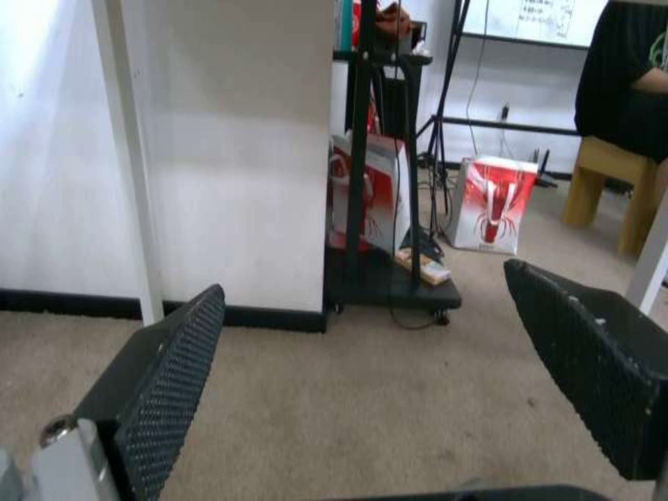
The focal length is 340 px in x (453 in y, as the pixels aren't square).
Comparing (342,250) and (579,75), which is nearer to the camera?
(342,250)

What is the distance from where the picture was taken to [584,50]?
2.378 metres

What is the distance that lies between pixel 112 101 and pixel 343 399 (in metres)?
0.673

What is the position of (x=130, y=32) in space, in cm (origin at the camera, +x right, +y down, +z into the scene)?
(-44.2, -36.2, 71.1)

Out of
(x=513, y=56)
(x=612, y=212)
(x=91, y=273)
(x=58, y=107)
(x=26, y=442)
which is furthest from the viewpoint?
(x=513, y=56)

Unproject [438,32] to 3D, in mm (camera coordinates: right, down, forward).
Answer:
(748, -1239, 2466)

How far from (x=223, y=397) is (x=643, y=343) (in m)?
0.776

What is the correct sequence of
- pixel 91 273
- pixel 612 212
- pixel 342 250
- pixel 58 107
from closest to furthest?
pixel 58 107 → pixel 91 273 → pixel 342 250 → pixel 612 212

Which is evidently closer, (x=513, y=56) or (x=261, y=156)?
(x=261, y=156)

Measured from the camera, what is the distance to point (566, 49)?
8.479 feet

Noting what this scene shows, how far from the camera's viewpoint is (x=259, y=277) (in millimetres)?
899

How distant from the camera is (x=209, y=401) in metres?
0.734

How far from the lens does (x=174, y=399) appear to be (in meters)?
0.083

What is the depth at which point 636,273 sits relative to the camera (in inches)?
33.45

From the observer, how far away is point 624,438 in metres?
0.071

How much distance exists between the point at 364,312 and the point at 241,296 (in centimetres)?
36.7

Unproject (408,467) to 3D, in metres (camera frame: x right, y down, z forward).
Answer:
(0.137, 0.301, 0.641)

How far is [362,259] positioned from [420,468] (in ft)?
1.891

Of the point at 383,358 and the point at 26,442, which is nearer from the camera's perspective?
the point at 26,442

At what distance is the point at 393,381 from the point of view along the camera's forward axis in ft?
2.699

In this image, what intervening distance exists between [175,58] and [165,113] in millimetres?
95

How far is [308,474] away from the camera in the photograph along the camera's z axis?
0.613 metres

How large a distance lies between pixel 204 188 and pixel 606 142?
1.900m
